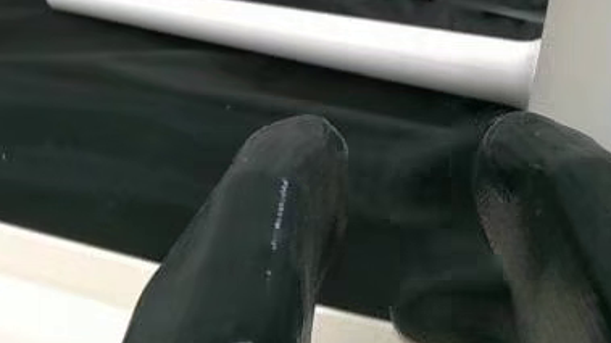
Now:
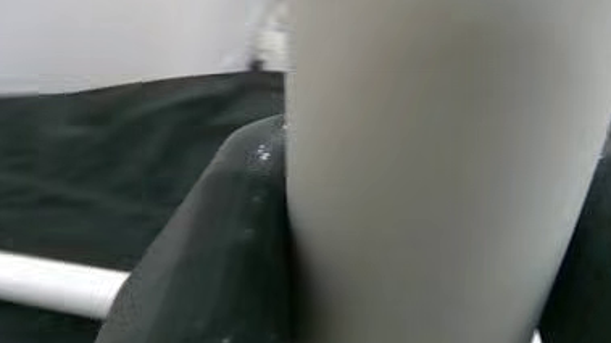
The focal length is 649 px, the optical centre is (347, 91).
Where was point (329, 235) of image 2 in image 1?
moved
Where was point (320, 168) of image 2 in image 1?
moved
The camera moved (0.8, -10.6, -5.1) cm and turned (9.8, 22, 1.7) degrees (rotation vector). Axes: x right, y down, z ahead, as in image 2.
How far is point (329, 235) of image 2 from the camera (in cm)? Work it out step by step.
Same point in image 1: it moved, so can't triangulate
Depth ≈ 6.6 cm
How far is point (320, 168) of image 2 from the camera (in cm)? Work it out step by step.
Same point in image 1: it moved, so can't triangulate
Depth ≈ 6.3 cm
